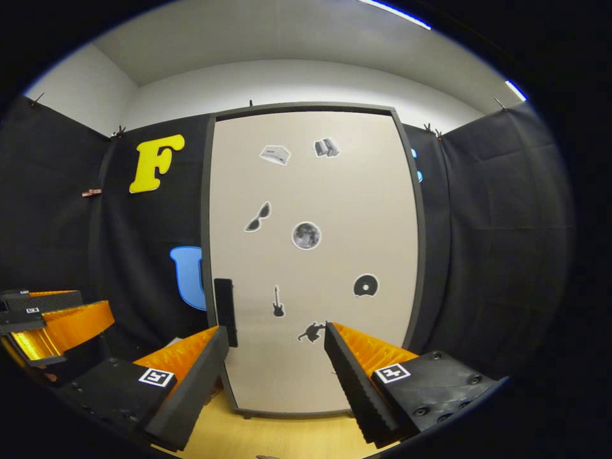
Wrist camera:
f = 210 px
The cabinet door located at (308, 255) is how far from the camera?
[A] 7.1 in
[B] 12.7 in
B

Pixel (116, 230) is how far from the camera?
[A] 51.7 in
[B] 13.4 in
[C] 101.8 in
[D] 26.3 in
D

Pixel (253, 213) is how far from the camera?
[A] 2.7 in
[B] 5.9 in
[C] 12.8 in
C

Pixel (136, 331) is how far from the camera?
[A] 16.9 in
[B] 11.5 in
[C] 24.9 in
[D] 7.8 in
C

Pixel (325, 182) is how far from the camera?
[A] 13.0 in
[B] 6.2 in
A

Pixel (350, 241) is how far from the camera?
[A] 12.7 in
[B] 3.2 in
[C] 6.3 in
A

